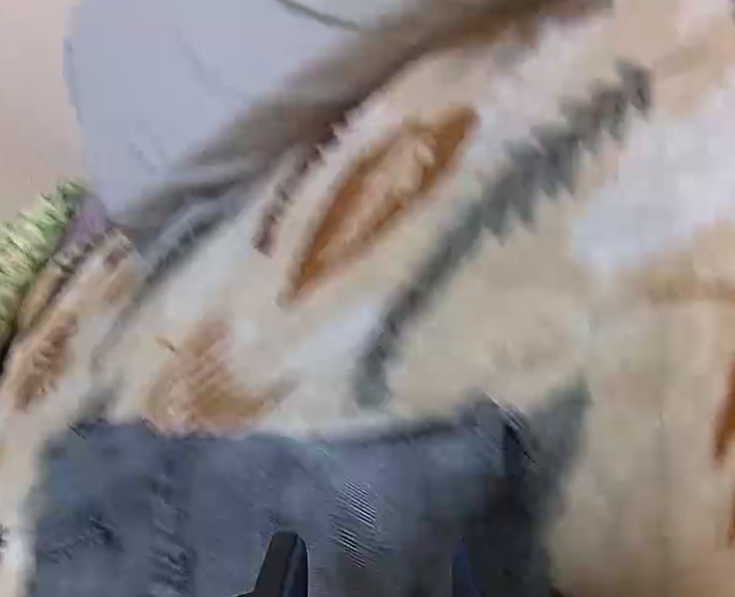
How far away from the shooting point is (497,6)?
0.428 m

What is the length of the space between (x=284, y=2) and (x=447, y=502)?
0.454 m

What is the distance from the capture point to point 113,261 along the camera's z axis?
69.0 centimetres

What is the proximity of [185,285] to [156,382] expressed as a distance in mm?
110

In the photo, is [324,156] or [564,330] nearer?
[564,330]

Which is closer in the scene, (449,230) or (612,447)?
(612,447)

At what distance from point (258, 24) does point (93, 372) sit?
0.352 metres

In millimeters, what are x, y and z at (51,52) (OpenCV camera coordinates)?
(-546, -456, 879)

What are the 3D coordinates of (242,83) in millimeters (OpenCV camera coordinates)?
(-108, -192, 493)

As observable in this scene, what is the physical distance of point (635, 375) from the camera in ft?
0.580

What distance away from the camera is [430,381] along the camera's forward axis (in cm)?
24.1

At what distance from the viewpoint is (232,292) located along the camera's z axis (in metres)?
0.429

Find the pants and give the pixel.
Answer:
(205, 505)

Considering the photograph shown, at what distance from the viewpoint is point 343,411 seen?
26.4 centimetres

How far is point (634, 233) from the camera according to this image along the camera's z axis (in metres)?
0.220

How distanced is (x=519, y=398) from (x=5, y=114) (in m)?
1.133

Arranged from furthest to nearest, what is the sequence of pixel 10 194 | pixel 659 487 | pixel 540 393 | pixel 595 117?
pixel 10 194
pixel 595 117
pixel 540 393
pixel 659 487

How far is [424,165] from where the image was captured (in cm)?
37.1
